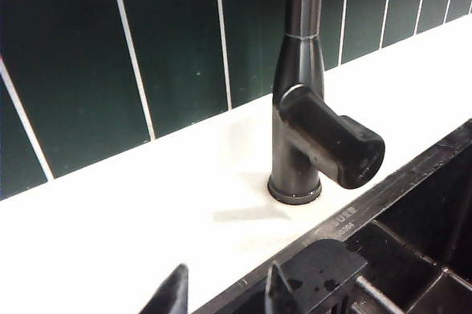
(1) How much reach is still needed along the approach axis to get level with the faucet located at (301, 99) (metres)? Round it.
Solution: 0.17 m
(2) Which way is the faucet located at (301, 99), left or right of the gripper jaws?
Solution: right
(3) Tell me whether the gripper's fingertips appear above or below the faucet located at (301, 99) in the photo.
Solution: below
